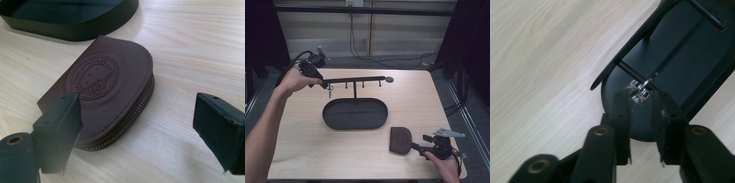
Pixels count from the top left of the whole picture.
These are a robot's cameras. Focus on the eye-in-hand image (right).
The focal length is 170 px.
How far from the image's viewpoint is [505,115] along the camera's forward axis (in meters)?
0.296

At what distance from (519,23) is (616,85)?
0.643ft

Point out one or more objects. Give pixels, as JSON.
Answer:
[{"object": "keys", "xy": [638, 91]}]

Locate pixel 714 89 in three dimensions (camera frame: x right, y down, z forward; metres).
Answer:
(0.175, -0.003, 0.284)

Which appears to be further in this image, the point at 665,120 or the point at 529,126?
the point at 529,126

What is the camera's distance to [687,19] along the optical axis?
29.4cm

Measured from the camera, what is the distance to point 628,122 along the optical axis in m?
0.078

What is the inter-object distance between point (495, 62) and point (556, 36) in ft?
0.362

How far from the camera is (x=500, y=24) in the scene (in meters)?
0.304

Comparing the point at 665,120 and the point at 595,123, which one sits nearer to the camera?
the point at 665,120

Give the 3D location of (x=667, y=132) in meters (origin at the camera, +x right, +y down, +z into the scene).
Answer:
(0.025, 0.018, 0.075)

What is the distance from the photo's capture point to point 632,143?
287 mm

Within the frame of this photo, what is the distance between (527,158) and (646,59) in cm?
25.6

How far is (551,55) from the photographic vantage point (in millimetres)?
300

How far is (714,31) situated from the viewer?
293 mm

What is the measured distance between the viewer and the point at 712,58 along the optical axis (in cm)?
29.0

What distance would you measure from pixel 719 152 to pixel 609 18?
28.9 centimetres

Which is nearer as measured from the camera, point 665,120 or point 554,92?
point 665,120
